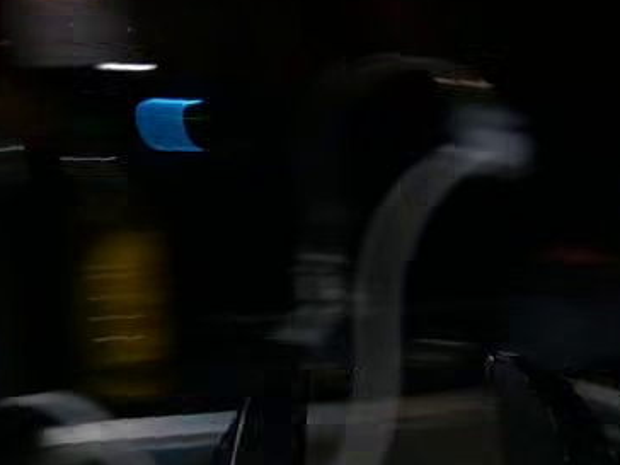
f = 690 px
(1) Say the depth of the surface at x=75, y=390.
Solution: About 68.1 cm
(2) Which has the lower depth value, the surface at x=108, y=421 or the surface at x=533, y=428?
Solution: The surface at x=533, y=428
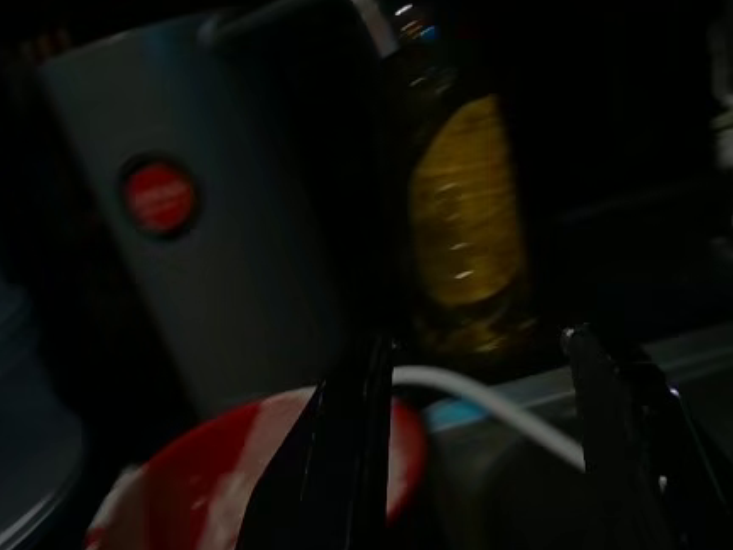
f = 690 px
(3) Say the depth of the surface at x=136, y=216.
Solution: About 38.1 cm
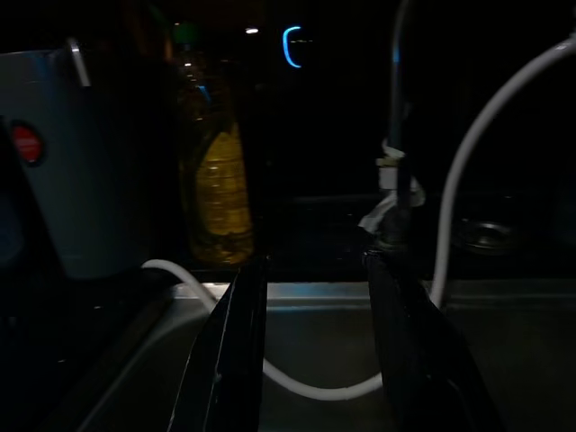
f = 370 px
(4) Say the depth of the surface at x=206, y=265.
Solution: About 44.9 cm
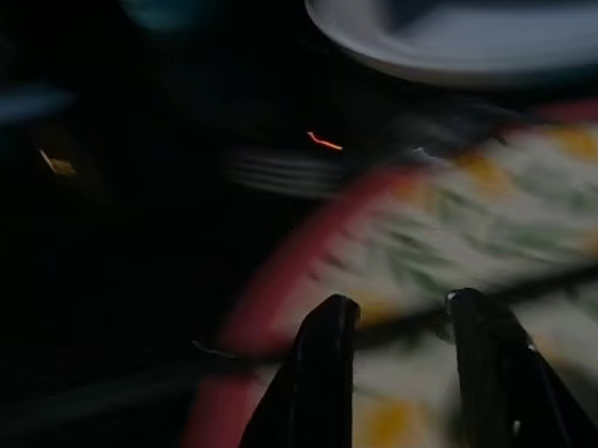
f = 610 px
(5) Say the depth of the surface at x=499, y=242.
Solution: About 17.6 cm
